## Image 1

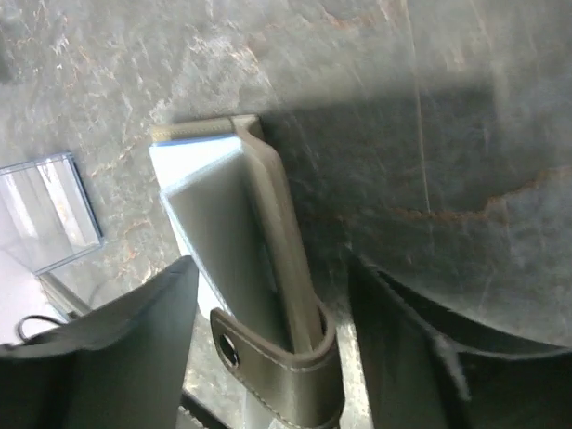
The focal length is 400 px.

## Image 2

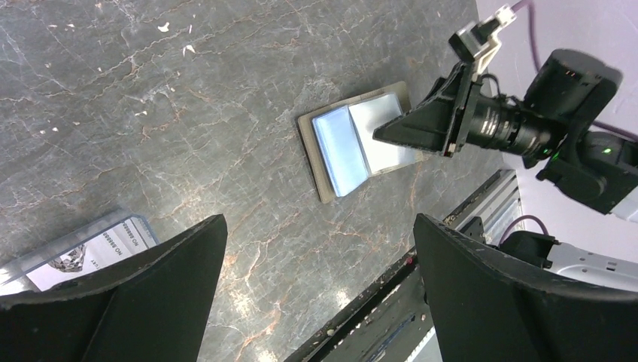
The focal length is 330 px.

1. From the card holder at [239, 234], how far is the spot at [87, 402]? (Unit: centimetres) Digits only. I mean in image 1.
7.5
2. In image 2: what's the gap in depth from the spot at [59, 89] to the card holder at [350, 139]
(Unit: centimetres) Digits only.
15.7
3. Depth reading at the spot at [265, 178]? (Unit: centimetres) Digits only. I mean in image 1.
11.6
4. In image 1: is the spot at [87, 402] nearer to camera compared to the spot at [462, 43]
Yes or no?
yes
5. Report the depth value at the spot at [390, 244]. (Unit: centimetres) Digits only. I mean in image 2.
47.0
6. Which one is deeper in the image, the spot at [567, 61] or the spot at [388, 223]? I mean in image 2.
spot at [388, 223]
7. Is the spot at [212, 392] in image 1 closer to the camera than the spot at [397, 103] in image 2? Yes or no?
yes
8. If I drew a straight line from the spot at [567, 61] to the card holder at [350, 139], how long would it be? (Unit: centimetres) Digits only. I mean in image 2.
23.0
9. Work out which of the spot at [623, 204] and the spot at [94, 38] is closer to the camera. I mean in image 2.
spot at [94, 38]
